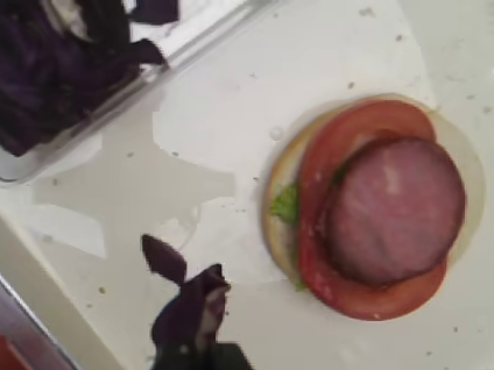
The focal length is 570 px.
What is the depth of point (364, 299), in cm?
23.9
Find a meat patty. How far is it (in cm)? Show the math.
Position in the image: (392, 223)
Edge pixels: (363, 283), (429, 141)
Size in pixels = √((429 − 363)² + (283 − 141)²) = 157 px
Actual size ≈ 6.1 cm
Depth = focal length × actual size ÷ size in pixels = 570 × 6.1 ÷ 157 = 22.1 cm
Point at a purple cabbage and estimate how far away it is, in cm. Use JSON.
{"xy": [42, 78], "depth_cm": 20.6}
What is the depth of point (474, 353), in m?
0.291
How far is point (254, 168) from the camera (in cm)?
25.2
